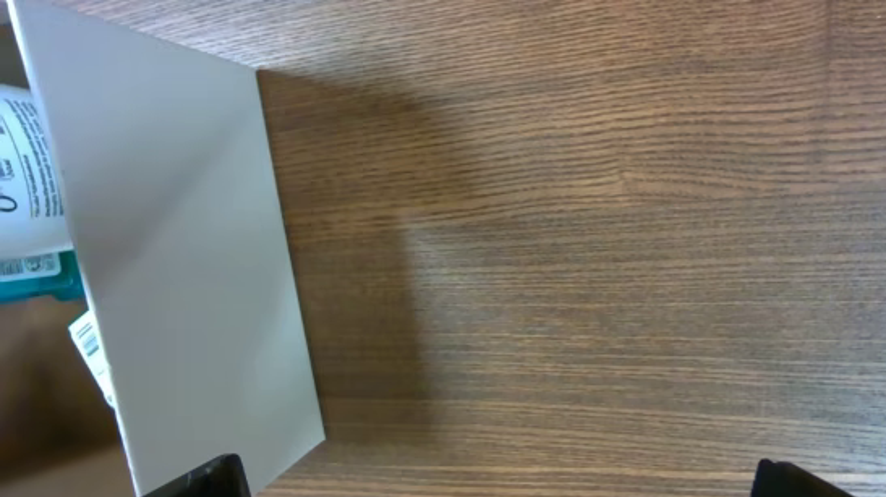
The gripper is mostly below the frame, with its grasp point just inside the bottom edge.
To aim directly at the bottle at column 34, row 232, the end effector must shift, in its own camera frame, up.
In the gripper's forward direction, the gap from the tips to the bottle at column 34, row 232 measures 83 millimeters.
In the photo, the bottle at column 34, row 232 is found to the left of the gripper.
